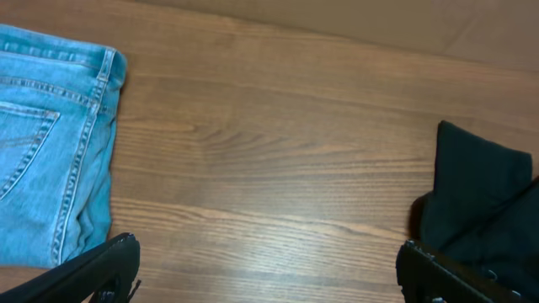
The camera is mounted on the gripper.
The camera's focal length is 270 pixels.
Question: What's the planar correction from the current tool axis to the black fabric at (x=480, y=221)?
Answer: 314 mm to the right, 200 mm down

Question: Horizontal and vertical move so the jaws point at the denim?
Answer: 270 mm to the left, 8 mm up

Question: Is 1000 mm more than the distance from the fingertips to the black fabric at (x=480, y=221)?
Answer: yes

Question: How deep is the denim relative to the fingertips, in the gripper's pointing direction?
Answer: 289 mm

